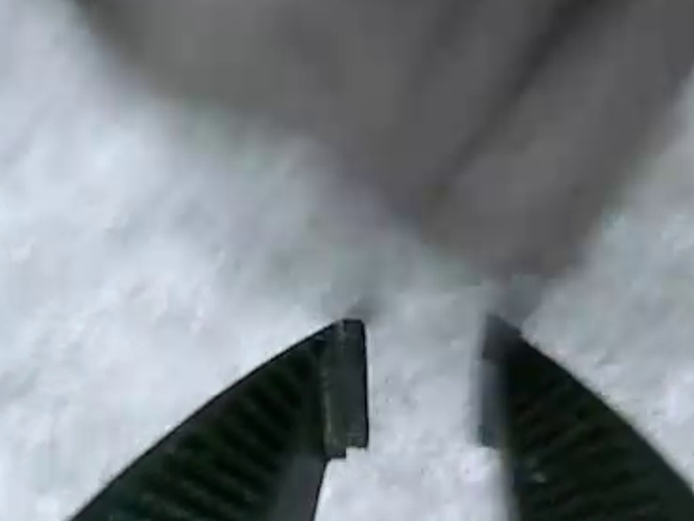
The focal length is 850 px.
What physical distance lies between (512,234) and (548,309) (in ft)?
0.052

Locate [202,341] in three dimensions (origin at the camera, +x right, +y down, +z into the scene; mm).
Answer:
(-22, 12, 133)

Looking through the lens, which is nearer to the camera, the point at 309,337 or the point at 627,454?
the point at 627,454

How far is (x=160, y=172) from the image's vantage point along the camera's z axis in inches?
4.67

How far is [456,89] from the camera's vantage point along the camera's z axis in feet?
0.378

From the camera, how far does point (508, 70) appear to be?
114 millimetres

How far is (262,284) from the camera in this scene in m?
0.129

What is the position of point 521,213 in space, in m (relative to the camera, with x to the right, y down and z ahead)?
(0.026, -0.007, 0.126)

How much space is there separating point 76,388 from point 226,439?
0.040 m

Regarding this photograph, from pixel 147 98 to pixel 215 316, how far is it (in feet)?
0.116

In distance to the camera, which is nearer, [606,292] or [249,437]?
[249,437]

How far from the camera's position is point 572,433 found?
104 mm

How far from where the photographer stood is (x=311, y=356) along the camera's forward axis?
0.411ft

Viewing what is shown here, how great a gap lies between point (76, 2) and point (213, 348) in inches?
2.15

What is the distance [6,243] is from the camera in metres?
0.123

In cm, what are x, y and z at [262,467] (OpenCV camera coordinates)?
(-1.0, 2.4, 10.3)

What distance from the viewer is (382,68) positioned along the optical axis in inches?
4.45

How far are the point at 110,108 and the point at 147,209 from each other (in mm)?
15

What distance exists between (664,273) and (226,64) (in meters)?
0.075

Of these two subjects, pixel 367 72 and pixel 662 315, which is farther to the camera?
pixel 662 315

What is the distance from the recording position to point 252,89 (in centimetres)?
11.3
